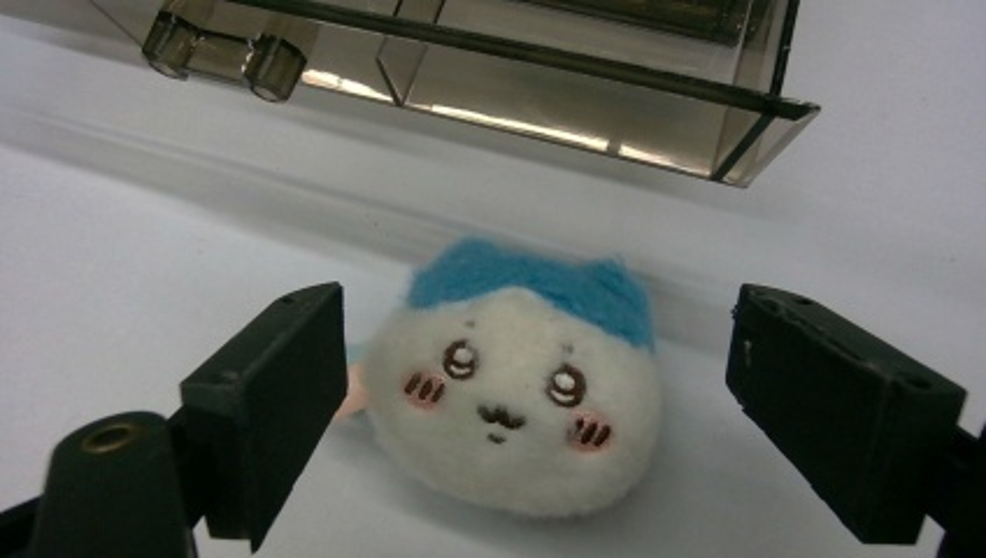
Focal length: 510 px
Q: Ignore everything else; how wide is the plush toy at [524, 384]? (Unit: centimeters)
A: 6.1 cm
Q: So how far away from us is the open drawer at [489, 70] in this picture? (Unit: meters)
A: 0.092 m
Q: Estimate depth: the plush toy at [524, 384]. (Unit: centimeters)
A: 9.3 cm
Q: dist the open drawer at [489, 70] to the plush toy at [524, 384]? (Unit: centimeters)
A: 5.8 cm
